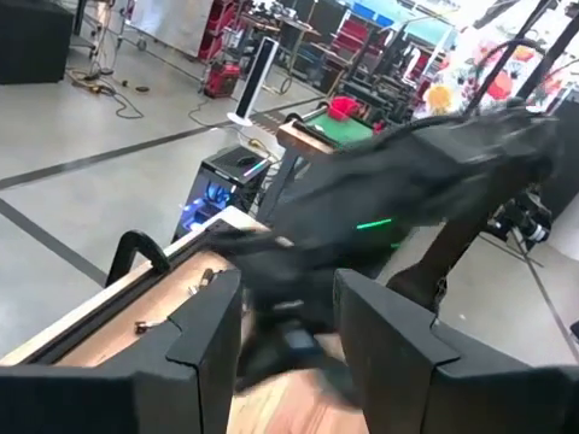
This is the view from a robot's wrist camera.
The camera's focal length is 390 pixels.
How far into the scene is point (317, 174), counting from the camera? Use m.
0.264 m
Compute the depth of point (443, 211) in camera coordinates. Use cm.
28.4 cm
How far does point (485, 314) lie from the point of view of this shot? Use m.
2.960 m
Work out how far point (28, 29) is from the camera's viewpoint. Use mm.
2692 mm
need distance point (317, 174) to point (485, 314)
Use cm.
313.1 cm
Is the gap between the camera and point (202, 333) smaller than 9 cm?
yes
